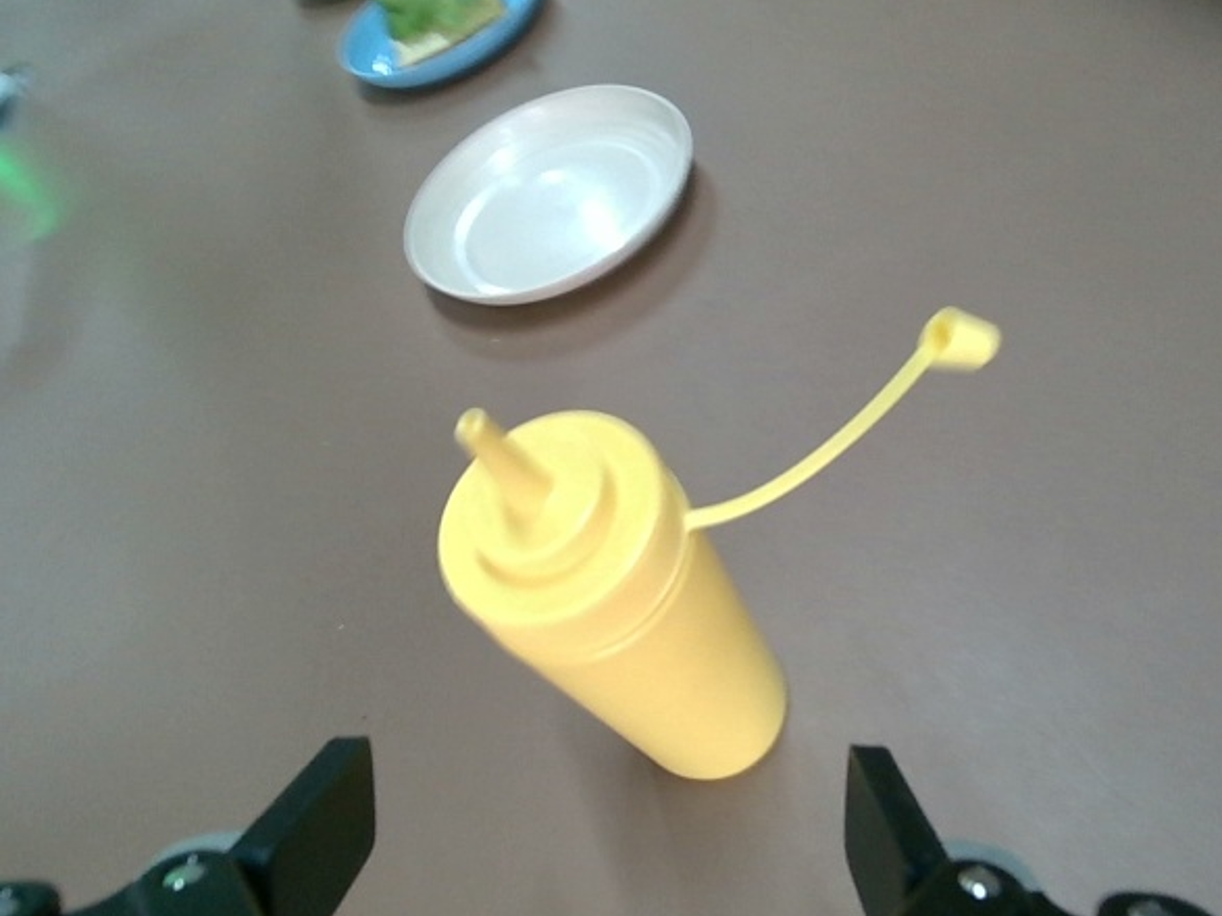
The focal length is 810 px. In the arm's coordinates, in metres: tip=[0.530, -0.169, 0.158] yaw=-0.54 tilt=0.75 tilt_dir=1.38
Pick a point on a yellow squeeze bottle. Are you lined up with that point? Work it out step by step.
Yellow squeeze bottle: pixel (575, 548)
Going straight down, the gripper lands at: (773, 860)
Offset right in the picture: about -0.008 m
Offset up in the picture: about 0.046 m
Picture right, in the arm's axes = (cos(yaw), sin(yaw)) = (cos(-0.54), sin(-0.54)) = (0.858, -0.514)
Picture up, in the arm's axes = (-sin(yaw), cos(yaw)) = (0.514, 0.858)
Move = offset right * picture right + offset up * picture up = -0.008 * (0.858, -0.514) + 0.046 * (0.514, 0.858) = (0.017, 0.044) m
New position = tip + move = (0.530, -0.169) + (0.017, 0.044) = (0.547, -0.125) m
Length of the move = sqrt(0.017^2 + 0.044^2) = 0.047 m
Lined up (within 0.02 m)? 0.047 >= 0.02, so no
